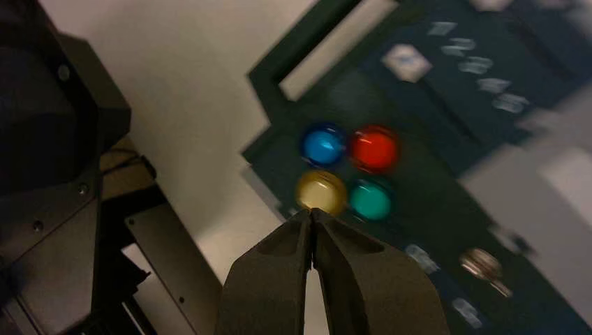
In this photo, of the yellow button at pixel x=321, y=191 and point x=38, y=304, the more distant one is point x=38, y=304.
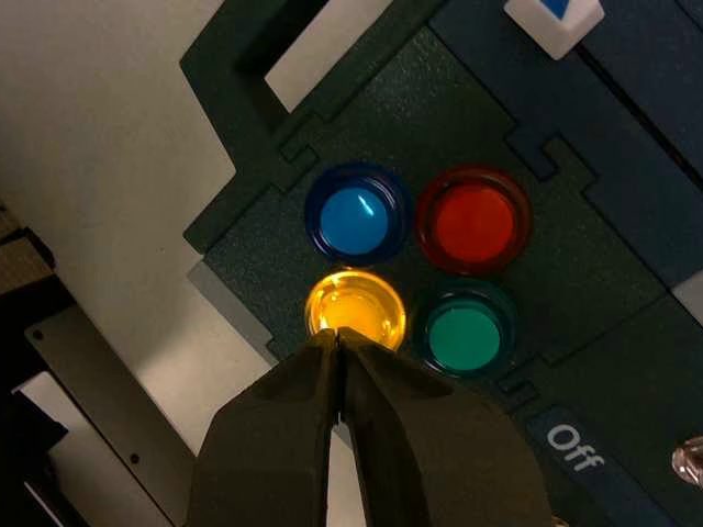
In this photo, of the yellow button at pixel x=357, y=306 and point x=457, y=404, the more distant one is the yellow button at pixel x=357, y=306.
